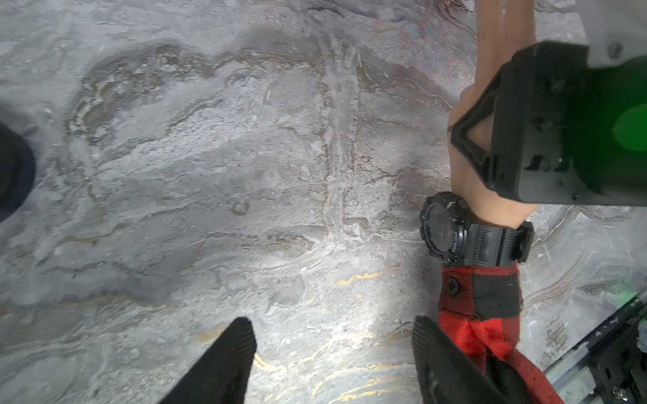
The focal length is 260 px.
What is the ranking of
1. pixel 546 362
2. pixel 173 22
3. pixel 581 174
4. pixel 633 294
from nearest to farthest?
pixel 581 174 < pixel 173 22 < pixel 546 362 < pixel 633 294

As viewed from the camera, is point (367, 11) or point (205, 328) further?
point (367, 11)

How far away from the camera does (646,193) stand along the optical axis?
0.348 ft

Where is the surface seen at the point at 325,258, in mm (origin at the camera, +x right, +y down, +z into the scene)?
(2, 46, 237)

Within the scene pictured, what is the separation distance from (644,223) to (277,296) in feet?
1.585

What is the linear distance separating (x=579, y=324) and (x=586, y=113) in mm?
292

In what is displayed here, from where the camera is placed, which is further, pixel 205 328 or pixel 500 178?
pixel 205 328

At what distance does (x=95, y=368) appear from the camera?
0.630 ft

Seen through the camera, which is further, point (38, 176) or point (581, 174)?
point (38, 176)

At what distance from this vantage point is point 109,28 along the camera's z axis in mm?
221

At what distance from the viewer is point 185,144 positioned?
22.3cm

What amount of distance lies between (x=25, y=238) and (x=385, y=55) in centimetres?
33.7

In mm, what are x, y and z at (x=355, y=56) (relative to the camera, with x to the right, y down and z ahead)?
(35, -146, 271)

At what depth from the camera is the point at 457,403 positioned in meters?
0.068

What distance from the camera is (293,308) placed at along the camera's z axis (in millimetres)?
225

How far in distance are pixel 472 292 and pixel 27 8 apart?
401 millimetres

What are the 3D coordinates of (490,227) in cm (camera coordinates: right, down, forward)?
(12.1, 1.7, 18.7)

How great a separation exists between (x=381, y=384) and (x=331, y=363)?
0.161 ft

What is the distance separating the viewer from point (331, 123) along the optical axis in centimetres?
25.5

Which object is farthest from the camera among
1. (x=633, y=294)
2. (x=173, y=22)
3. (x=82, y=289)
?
(x=633, y=294)

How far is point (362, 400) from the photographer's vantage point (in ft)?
0.748

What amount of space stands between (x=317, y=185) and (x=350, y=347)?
13.4 centimetres

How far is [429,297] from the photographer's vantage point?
0.254m
